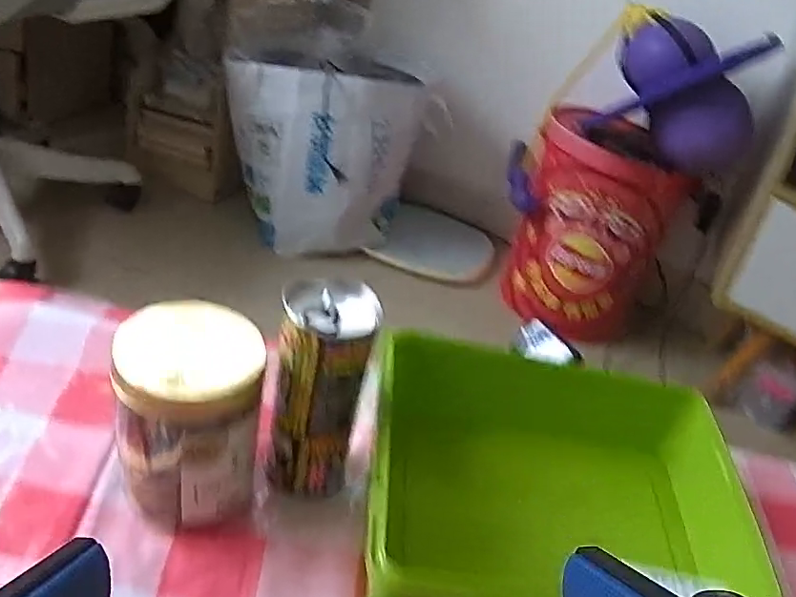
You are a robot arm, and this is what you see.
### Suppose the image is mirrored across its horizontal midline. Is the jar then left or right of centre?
Left

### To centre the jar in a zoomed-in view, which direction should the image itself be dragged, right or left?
Right

